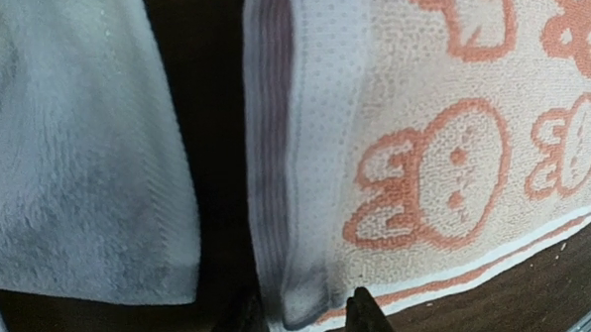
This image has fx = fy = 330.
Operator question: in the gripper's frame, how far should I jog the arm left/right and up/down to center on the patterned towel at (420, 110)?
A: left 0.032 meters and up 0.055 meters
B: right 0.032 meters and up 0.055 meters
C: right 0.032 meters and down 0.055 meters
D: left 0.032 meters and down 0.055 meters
B
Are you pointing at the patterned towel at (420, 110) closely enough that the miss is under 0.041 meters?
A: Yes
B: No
B
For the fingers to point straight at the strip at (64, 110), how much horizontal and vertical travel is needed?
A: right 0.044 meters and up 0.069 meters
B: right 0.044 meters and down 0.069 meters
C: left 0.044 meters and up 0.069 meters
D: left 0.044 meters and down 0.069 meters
C
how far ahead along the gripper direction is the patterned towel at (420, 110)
0.019 meters
